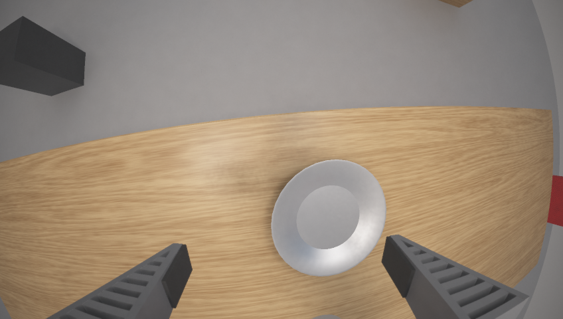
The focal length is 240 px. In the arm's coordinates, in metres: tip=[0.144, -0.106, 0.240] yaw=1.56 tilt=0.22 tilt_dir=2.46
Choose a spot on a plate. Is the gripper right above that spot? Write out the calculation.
Plate: at (328, 218)
Where the gripper would land: (256, 177)
Offset right in the picture ≈ 0.102 m
Offset up in the picture ≈ -0.065 m
Picture right, in the arm's axes = (cos(yaw), sin(yaw)) = (cos(1.56), sin(1.56)) = (0.011, 1.000)
Picture up, in the arm's axes = (-sin(yaw), cos(yaw)) = (-1.000, 0.011)
Move = offset right × picture right + offset up × picture up = 0.102 × (0.011, 1.000) + (-0.065) × (-1.000, 0.011) = (0.066, 0.101) m
New position = tip + move = (0.144, -0.106) + (0.066, 0.101) = (0.210, -0.005) m
Distance to move = √(0.066² + 0.101²) = 0.121 m
Lined up (within 0.02 m)? 0.121 ≥ 0.02, so no
